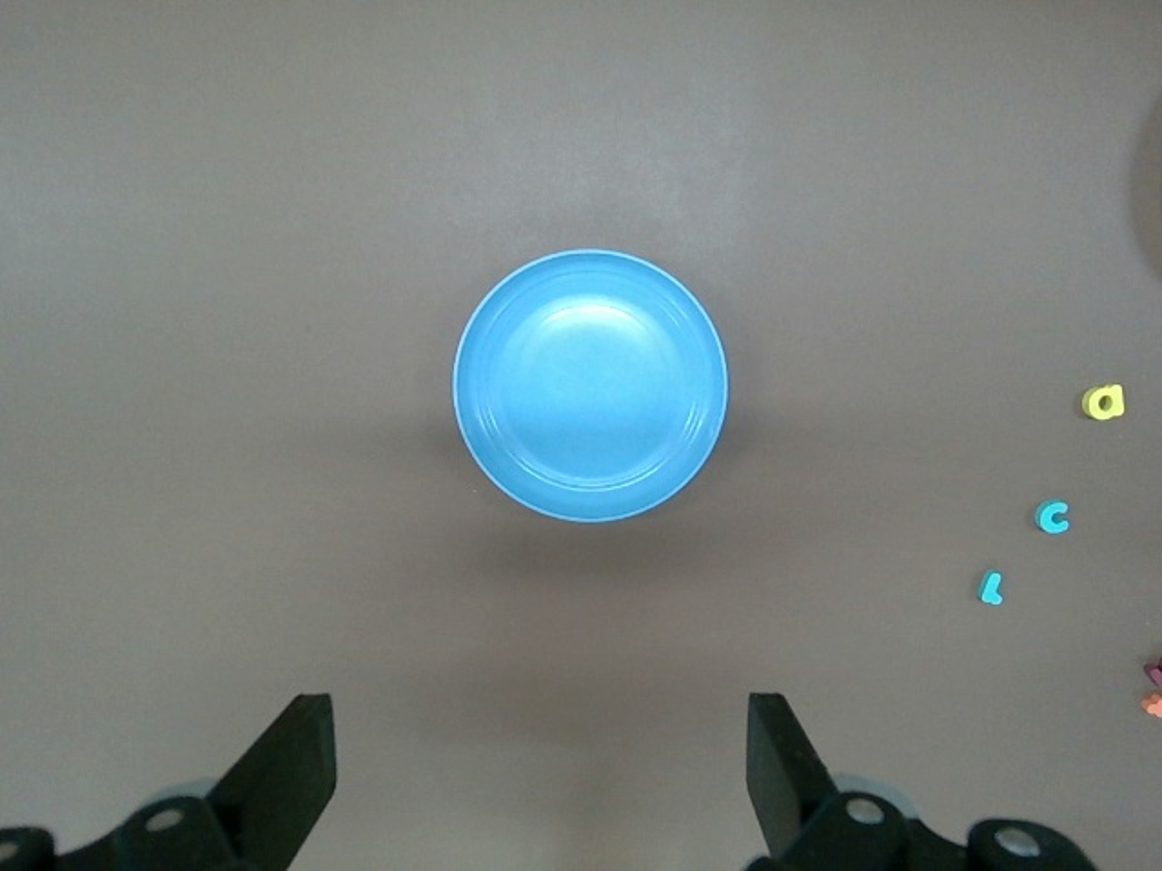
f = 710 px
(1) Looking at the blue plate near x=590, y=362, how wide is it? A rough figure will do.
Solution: 20 cm.
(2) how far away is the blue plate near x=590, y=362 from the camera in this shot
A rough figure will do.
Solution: 52 cm.
